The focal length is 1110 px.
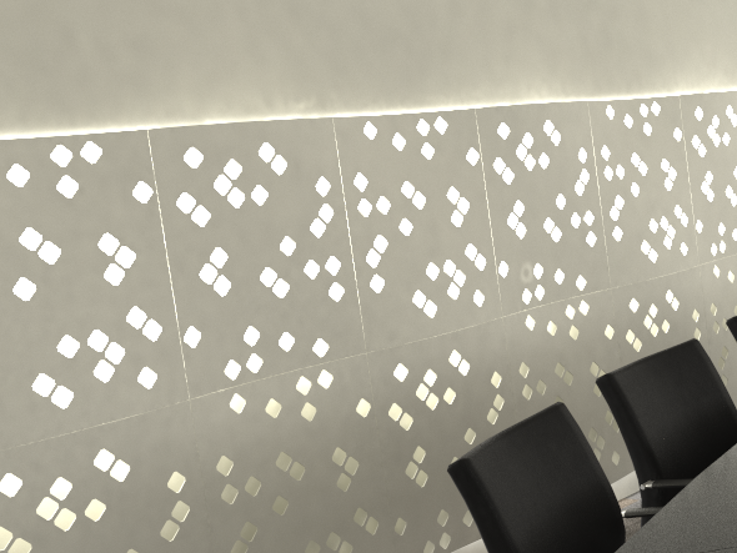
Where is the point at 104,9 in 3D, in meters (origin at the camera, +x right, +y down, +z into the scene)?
(-0.62, -0.63, 2.62)

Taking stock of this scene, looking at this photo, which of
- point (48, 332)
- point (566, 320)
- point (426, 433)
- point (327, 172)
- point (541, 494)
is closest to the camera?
point (541, 494)

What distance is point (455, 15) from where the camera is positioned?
348 cm

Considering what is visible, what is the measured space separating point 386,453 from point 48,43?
1.41 meters

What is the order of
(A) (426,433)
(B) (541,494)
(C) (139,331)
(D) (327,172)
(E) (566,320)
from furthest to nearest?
(E) (566,320)
(A) (426,433)
(D) (327,172)
(C) (139,331)
(B) (541,494)

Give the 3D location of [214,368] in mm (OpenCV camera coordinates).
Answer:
(-380, 228, 2712)

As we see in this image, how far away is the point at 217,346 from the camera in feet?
8.94

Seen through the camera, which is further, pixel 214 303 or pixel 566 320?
pixel 566 320

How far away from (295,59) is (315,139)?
0.24m

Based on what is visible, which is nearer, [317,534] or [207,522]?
[207,522]

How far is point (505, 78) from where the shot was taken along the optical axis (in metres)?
3.63

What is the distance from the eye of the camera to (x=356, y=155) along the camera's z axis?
3082 millimetres

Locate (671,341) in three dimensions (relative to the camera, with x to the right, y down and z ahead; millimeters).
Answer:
(1117, 241, 4114)

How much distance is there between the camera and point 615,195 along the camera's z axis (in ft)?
12.9

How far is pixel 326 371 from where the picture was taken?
2.98m

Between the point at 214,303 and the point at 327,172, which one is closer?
the point at 214,303

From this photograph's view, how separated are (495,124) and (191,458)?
58.5 inches

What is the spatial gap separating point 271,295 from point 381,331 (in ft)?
1.28

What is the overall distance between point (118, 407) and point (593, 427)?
1843 mm

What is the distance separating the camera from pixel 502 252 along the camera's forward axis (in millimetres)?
3486

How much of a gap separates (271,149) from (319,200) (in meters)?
0.18

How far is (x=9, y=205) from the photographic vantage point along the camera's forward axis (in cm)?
237

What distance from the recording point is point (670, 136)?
4.20m
